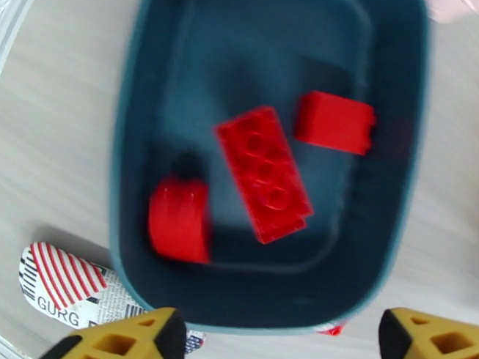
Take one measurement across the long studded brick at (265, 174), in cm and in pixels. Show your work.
Real span ~ 3.5 cm
Edge pixels: (236, 185), (295, 163)
Span in pixels = sqrt((295 - 236)**2 + (185 - 163)**2) = 63 px
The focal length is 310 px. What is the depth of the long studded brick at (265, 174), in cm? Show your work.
Depth = focal length * real span / span in pixels = 310 * 3.5 / 63 = 17.2 cm
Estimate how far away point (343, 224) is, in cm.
22.7
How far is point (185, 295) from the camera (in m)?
0.176
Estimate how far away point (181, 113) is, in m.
0.194
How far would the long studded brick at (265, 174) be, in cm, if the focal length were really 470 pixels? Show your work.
Depth = focal length * real span / span in pixels = 470 * 3.5 / 63 = 26.1 cm
